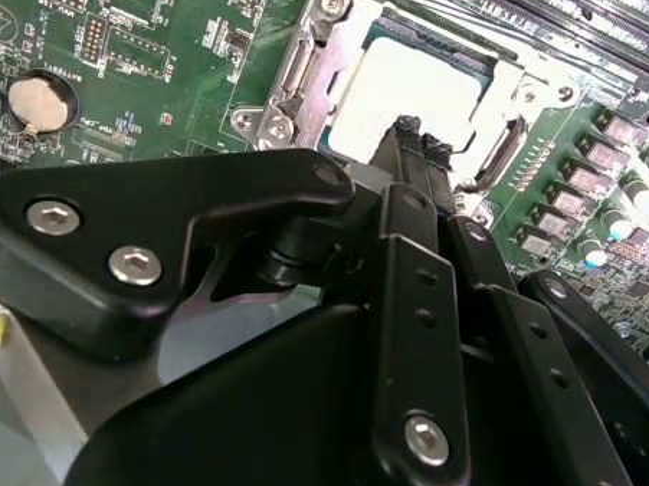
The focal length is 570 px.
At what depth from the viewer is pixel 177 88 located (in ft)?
0.640

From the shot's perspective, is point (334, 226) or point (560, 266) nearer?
point (334, 226)

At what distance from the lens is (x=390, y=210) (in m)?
0.110

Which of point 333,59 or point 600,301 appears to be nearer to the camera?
point 333,59

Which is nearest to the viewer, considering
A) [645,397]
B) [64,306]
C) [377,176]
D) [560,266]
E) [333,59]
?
[64,306]

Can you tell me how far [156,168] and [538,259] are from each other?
0.171m

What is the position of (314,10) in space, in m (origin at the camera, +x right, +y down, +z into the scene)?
(-0.003, -0.071, 0.171)

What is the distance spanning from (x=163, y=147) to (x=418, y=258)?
140 millimetres

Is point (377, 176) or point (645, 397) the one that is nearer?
point (645, 397)

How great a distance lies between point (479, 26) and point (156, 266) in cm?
13.8

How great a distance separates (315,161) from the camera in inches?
4.46

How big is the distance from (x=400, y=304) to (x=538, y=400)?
23 millimetres

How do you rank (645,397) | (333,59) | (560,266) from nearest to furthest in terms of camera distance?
(645,397) < (333,59) < (560,266)

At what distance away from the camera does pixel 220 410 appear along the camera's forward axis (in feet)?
0.216

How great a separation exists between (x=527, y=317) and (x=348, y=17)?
11.3 centimetres

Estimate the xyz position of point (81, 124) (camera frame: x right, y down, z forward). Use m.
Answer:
(-0.087, -0.043, 0.207)

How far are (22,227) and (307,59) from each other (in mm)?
125

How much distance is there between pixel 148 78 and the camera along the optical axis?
7.64 inches

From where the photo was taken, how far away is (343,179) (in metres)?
0.114

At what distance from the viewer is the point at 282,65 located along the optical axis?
18.1cm

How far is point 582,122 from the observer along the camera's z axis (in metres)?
0.186

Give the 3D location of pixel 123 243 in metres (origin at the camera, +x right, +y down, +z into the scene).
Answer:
(-0.026, 0.000, 0.075)

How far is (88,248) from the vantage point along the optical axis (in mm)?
73
